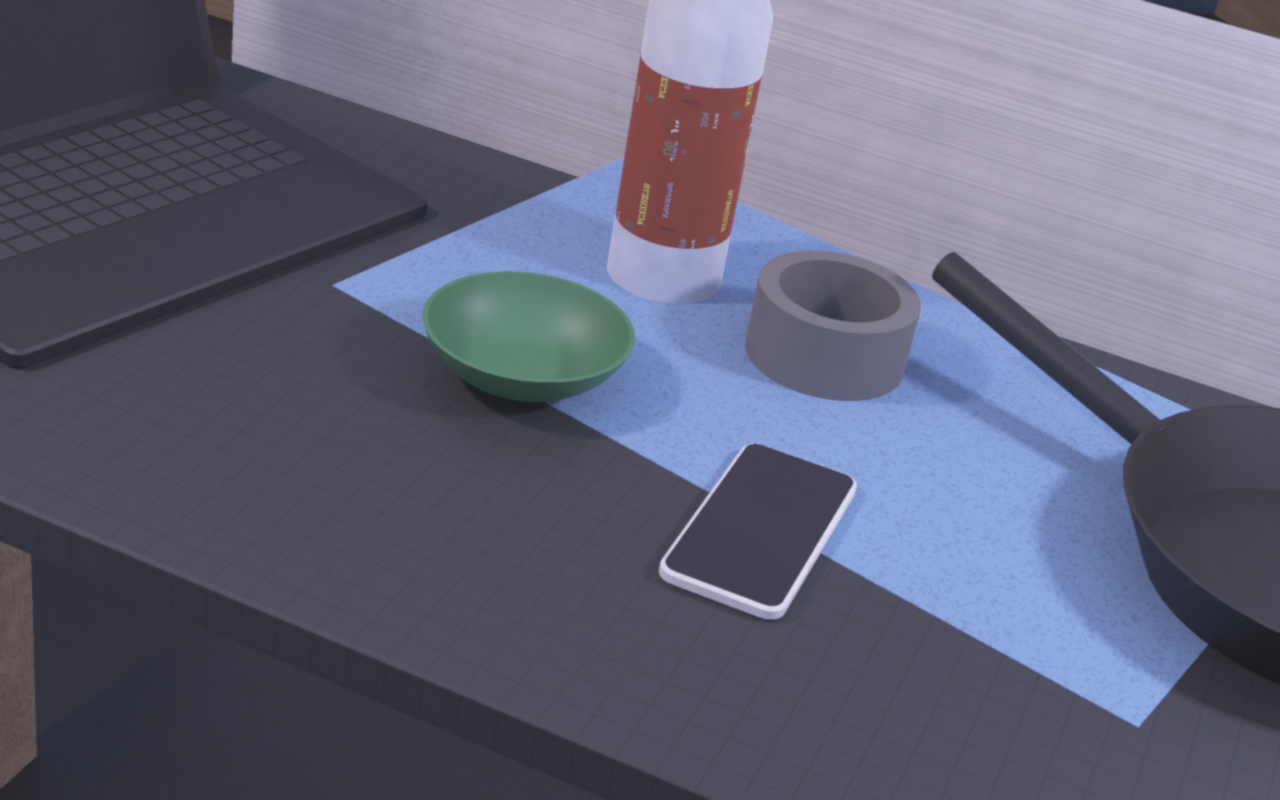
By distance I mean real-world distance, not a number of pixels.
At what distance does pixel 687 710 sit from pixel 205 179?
0.547 m

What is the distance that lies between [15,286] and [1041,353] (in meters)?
0.600

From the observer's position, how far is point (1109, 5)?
1.507 m

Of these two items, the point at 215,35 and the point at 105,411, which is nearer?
the point at 105,411

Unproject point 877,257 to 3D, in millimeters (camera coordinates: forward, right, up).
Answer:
(1688, 210, 126)

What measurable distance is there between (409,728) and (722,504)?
110.8cm

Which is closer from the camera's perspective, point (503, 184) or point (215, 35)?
point (503, 184)

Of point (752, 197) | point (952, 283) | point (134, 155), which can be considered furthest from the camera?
point (752, 197)

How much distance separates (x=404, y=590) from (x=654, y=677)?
0.132m

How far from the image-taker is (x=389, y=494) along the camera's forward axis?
3.293 ft

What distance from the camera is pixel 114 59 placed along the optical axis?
129.7 centimetres

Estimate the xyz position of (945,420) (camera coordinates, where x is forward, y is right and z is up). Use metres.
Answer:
(1.149, 0.184, -0.012)

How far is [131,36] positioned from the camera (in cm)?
130.5

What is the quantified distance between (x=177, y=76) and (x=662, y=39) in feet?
1.293

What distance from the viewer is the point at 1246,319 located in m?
1.577

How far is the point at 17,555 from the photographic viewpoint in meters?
1.779

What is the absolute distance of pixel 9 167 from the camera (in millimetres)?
1216

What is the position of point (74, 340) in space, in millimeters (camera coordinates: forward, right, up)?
(1069, -317, 33)

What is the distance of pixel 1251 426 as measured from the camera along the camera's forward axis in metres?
1.126

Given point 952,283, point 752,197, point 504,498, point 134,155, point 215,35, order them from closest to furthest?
point 504,498
point 952,283
point 134,155
point 752,197
point 215,35

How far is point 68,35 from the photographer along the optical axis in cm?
126.7

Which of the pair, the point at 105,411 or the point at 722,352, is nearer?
the point at 105,411

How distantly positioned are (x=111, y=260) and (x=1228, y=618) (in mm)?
667
